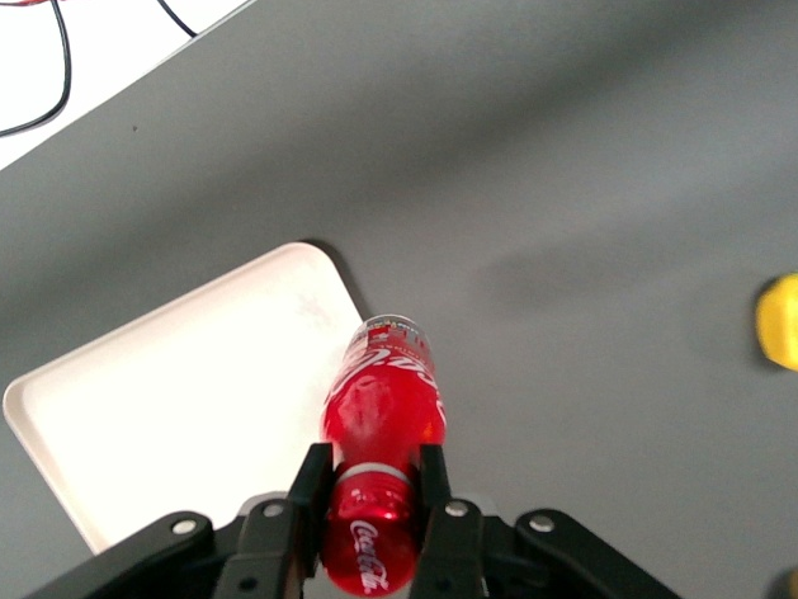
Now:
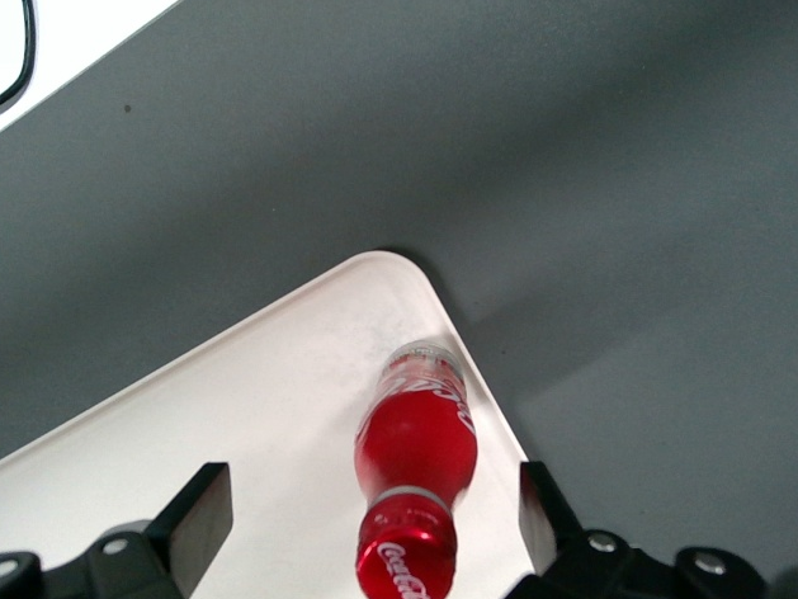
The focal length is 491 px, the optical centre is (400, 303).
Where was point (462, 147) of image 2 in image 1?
[366, 173]
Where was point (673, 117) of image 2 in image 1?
[515, 162]
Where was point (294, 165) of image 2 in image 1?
[250, 177]
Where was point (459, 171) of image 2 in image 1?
[364, 190]
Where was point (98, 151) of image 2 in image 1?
[114, 157]
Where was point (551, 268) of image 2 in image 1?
[424, 262]
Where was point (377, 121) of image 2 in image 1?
[308, 150]
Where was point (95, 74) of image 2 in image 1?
[113, 102]
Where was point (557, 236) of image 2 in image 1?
[429, 240]
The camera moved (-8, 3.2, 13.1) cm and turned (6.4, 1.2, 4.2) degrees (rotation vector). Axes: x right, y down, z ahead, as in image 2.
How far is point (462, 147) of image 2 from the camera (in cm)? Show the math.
Match in image 1: (366, 173)
Lens distortion: small
Without the rotation = (366, 173) rotated by (-6.4, -1.2, -4.2) degrees = (349, 233)
Shift in x = 349 - 462 = -113 px
Pixels from centre = 349 - 400 = -51 px
Depth = (focal length · move right - pixels from centre · move ahead) / shift = (491 · (-8) - (-51) · 13.1) / (-113) = (-3928 - (-668.1)) / (-113) = -3259.9 / (-113) = 28.8 cm
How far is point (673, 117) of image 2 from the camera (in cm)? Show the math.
Match in image 1: (515, 162)
Lens distortion: small
Without the rotation = (515, 162) rotated by (-6.4, -1.2, -4.2) degrees = (493, 213)
Shift in x = 493 - 673 = -180 px
Pixels from centre = 493 - 400 = 93 px
Depth = (focal length · move right - pixels from centre · move ahead) / shift = (491 · (-8) - 93 · 13.1) / (-180) = (-3928 - 1218.3) / (-180) = -5146.3 / (-180) = 28.6 cm
